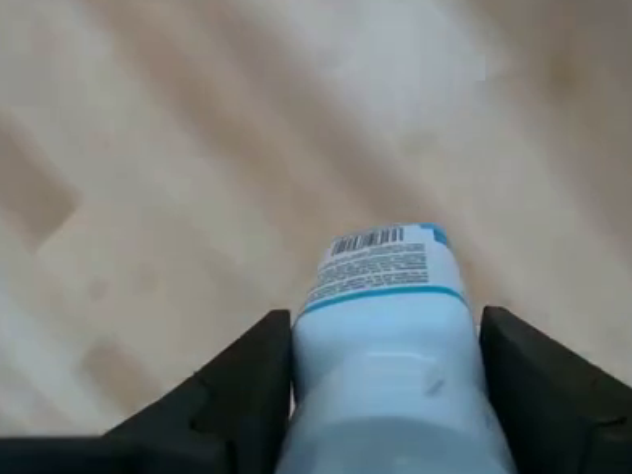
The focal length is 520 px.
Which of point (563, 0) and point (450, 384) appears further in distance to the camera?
point (563, 0)

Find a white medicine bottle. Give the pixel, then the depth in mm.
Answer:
(390, 387), 79 mm

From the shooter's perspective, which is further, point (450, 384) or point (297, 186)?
point (297, 186)

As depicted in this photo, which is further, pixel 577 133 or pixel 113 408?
pixel 113 408

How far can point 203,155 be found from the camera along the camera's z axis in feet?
1.099

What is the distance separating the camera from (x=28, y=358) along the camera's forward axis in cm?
36.1

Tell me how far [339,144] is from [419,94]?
0.058 metres

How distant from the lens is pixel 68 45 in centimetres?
33.0

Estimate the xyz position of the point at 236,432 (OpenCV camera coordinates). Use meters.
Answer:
(-0.009, 0.023, 0.061)

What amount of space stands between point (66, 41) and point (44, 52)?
0.016m

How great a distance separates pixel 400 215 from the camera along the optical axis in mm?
334

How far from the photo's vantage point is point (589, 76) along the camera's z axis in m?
0.317

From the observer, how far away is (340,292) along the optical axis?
10.0 cm

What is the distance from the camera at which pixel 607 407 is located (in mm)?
65

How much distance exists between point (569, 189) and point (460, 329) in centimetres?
27.2

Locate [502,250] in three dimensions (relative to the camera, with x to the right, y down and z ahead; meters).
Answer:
(0.120, 0.009, 0.335)

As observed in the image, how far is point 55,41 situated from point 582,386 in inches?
14.05

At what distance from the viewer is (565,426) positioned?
6.4 cm
